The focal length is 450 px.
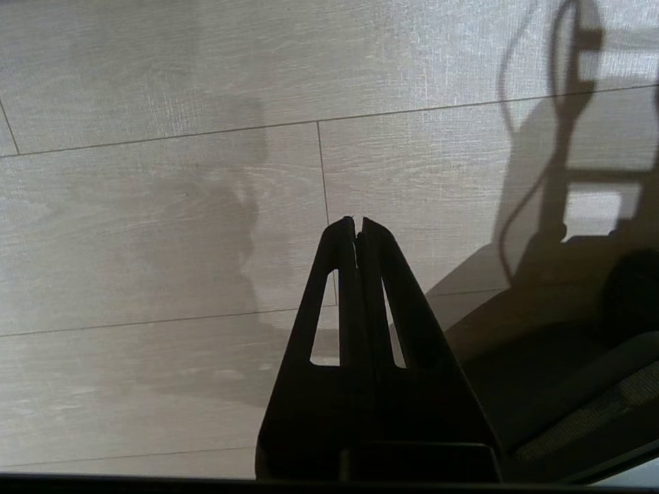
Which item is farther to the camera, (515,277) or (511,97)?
(515,277)

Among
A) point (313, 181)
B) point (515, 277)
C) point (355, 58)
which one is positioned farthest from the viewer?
point (515, 277)

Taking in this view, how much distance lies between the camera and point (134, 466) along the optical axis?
578 millimetres

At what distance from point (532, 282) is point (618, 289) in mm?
81

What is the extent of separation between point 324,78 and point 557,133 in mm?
224

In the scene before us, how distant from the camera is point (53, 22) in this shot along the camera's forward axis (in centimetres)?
37.6

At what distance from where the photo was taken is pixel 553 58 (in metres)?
0.399

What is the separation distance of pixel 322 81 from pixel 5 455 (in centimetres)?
61.7

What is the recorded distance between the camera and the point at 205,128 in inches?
16.30

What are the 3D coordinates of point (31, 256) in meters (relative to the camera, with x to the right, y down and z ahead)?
(-0.315, 0.010, 0.461)

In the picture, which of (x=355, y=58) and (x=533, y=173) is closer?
(x=355, y=58)

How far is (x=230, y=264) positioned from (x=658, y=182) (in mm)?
437

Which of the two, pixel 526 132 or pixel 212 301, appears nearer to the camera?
pixel 526 132

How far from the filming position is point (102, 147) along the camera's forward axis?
16.47 inches

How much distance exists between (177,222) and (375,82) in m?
0.235

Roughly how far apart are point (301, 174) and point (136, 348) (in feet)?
0.920

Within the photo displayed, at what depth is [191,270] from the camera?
0.470 m

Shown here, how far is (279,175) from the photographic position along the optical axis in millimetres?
433

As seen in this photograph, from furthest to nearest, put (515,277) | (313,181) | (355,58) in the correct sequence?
(515,277)
(313,181)
(355,58)

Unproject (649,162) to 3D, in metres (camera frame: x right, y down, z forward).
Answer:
(0.309, -0.082, 0.438)

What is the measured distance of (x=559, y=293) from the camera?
493 millimetres

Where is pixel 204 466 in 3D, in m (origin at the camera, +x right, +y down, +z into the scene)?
(-0.164, 0.290, 0.578)

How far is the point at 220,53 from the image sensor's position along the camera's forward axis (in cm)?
38.9
